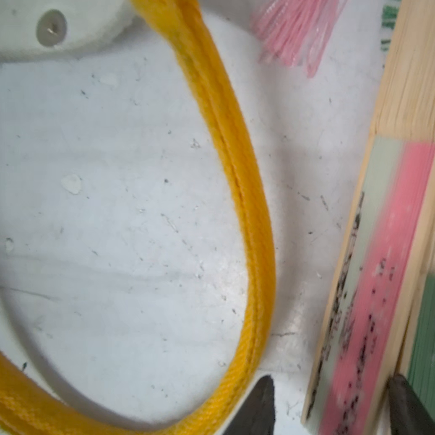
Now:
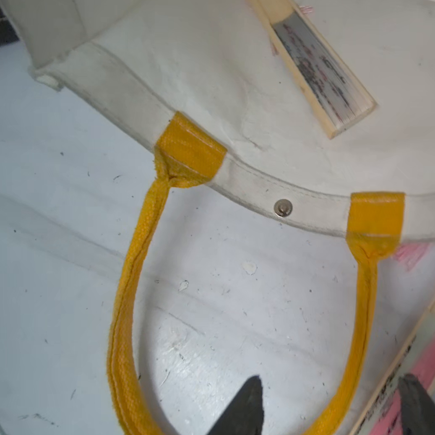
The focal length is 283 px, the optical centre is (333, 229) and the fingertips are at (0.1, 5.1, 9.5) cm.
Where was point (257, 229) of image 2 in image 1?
[56, 117]
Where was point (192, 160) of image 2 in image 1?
out of view
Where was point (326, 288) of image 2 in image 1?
[186, 166]
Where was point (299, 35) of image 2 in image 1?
out of view
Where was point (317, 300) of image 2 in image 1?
[181, 192]
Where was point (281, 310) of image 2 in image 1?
[137, 228]
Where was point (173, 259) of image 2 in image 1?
out of view
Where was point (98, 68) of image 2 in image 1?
out of view
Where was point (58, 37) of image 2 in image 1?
out of view
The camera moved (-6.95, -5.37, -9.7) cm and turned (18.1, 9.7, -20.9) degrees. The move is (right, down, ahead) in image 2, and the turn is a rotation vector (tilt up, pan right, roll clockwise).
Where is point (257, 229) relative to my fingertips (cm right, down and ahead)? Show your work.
In image 1: (56, 117)
Lens distortion: small
Corrected for the turn = (56, 117) rotated by (-18.1, -9.7, 20.9) degrees = (42, 98)
Disparity in x = 42 - 257 = -215 px
Pixels from centre = 42 - 333 = -291 px
Depth = (focal length * move right - pixels from centre * move ahead) / disparity = (283 * (-6.95) - (-291) * (-9.7)) / (-215) = (-1966.85 - 2822.7) / (-215) = -4789.55 / (-215) = 22.3 cm
Right of the camera = (x - centre x) * depth / focal length = (257 - 333) * 22.3 / 283 = -6.0 cm
Down from the camera = (y - centre y) * depth / focal length = (229 - 229) * 22.3 / 283 = 0.0 cm
Offset = (right, down, depth) - fingertips = (-6.0, 0.0, 22.3) - (0.1, 5.1, 9.5) = (-6.1, -5.1, 12.8) cm
Between the fingers? no
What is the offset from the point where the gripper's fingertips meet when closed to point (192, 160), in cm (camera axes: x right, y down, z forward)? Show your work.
In image 1: out of view, so can't triangulate
Depth: about 18.4 cm
Right of the camera: about -9.2 cm
Down from the camera: about -4.2 cm
Offset = (right, down, depth) - fingertips = (-9.2, -4.2, 18.4) - (0.1, 5.1, 9.5) = (-9.3, -9.3, 8.9) cm
Between the fingers? no
